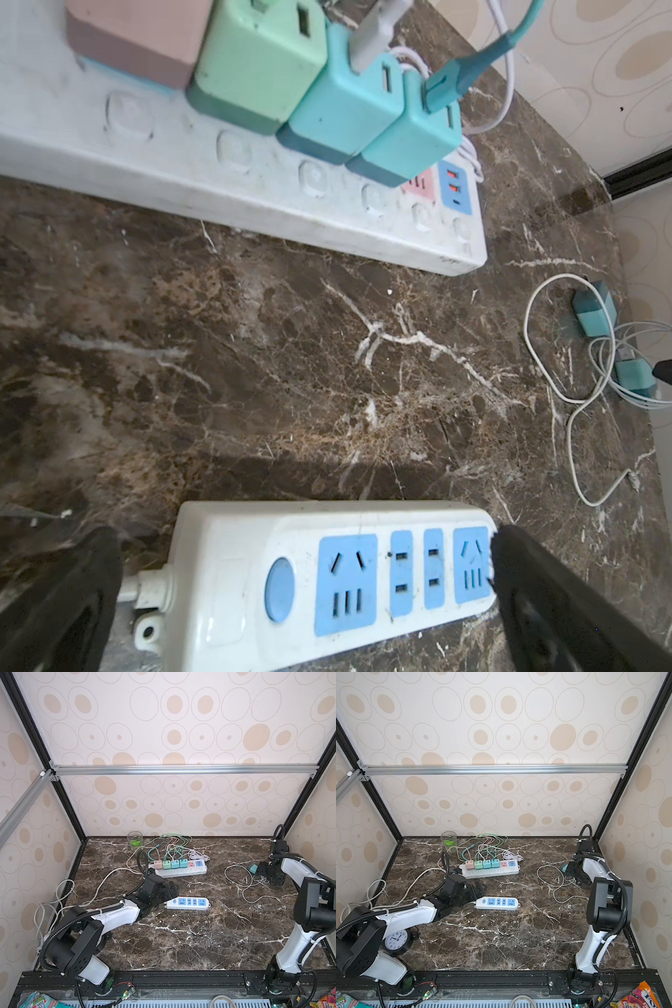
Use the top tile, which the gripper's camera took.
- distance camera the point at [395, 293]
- 25.8 cm
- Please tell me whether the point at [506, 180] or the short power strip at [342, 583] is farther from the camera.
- the point at [506, 180]
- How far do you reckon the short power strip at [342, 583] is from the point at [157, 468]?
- 8.8 cm
